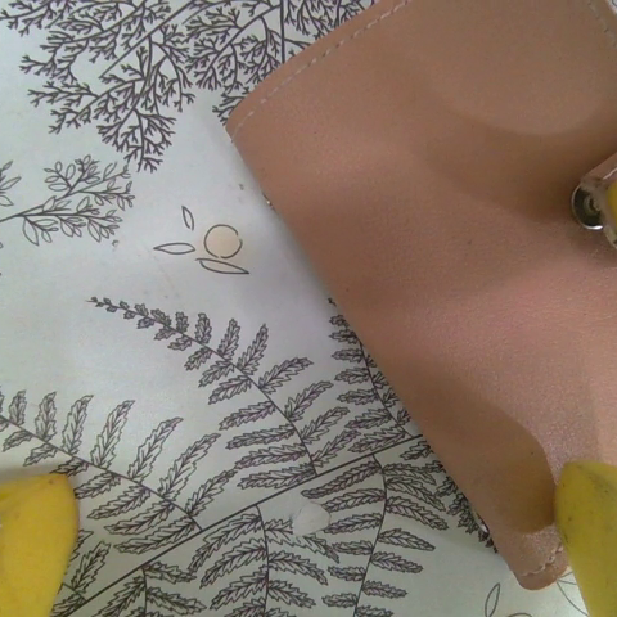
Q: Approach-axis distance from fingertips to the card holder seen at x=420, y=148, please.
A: 0.026 m
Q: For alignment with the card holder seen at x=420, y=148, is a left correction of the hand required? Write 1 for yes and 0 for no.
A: 0
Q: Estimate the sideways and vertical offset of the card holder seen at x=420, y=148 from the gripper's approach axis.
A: right 0.019 m, then up 0.058 m
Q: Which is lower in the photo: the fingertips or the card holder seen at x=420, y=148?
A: the fingertips
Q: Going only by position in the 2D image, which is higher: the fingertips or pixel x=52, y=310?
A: pixel x=52, y=310
